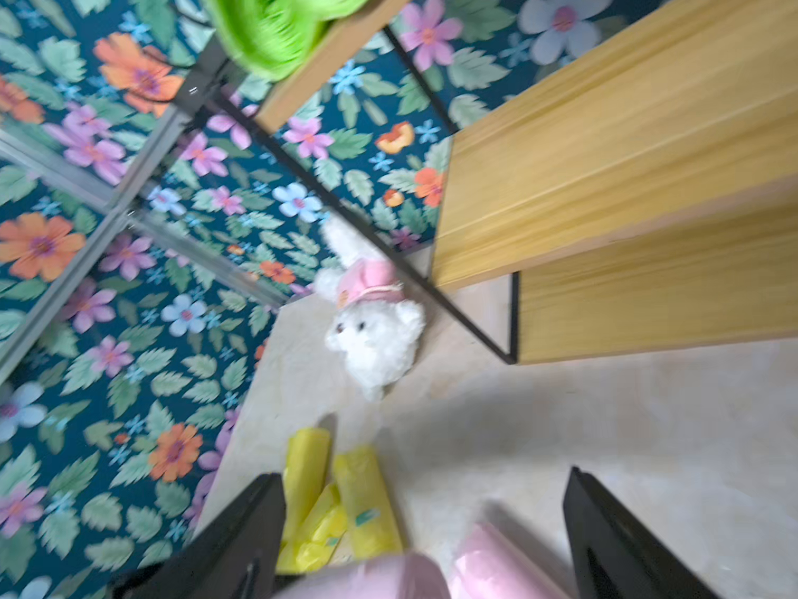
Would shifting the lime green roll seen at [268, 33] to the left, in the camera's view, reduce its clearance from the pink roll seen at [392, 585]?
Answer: No.
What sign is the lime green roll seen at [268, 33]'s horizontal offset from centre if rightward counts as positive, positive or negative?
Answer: Negative.
